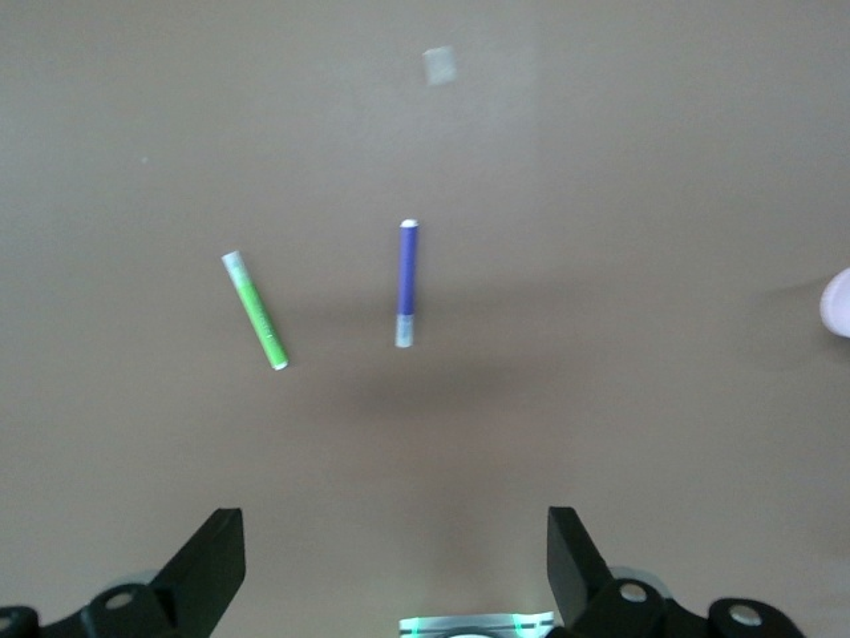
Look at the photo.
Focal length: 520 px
- Going by the image alone, is the purple pen located at [408, 231] on the right or the left of the green pen located at [234, 265]?
- right
- Advancing 60 cm: do the gripper fingertips stop short of the purple pen located at [408, 231]? Reply YES or NO.
- NO
- In which vertical direction within the image would the gripper move away from the green pen located at [234, 265]?
- down
